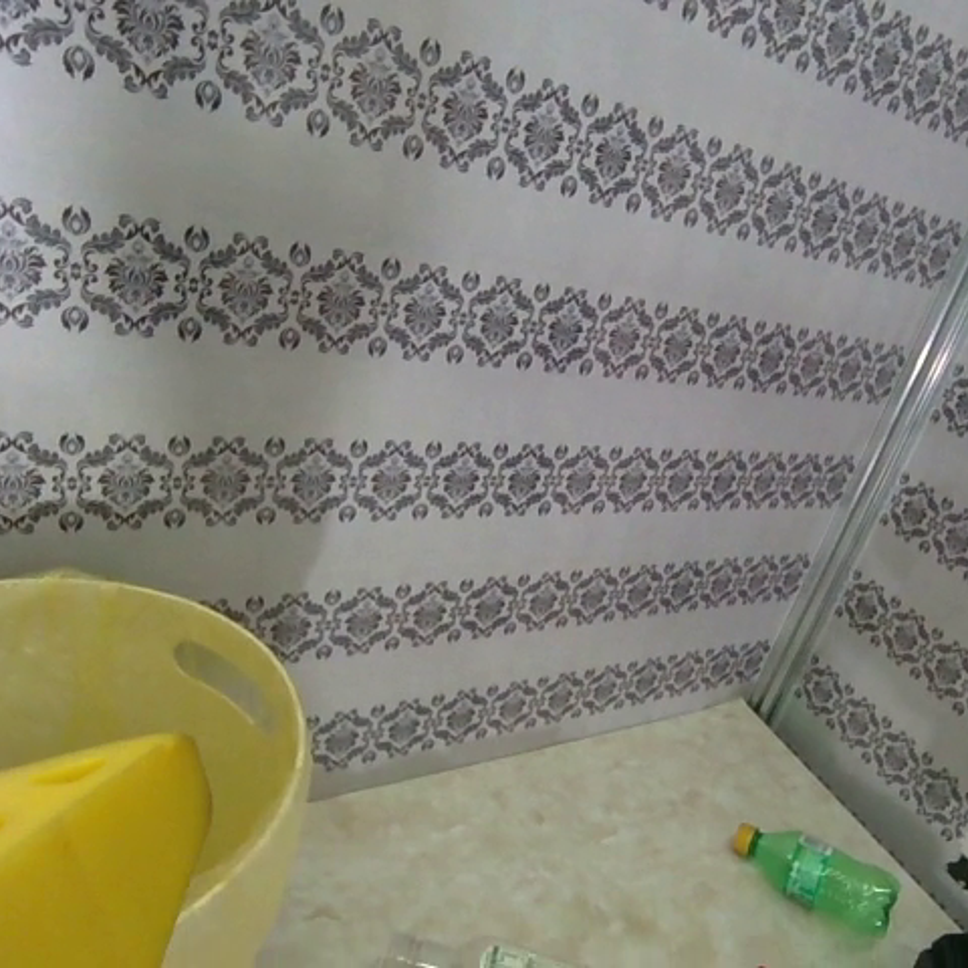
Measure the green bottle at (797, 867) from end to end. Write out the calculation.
Actual span: about 15.9 cm
Edges: (734, 838), (889, 909)
Span in the image = sqrt((889 - 734)^2 + (909 - 838)^2) = 170 px
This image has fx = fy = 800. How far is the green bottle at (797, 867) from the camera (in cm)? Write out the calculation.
Distance from the camera = focal length * actual span / span in the image = 800 * 15.9 / 170 = 74.8 cm
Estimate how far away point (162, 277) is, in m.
0.46
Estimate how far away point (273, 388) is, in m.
0.53
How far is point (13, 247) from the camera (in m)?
0.42
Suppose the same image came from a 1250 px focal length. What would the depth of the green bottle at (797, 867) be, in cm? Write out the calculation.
Distance from the camera = focal length * actual span / span in the image = 1250 * 15.9 / 170 = 116.9 cm
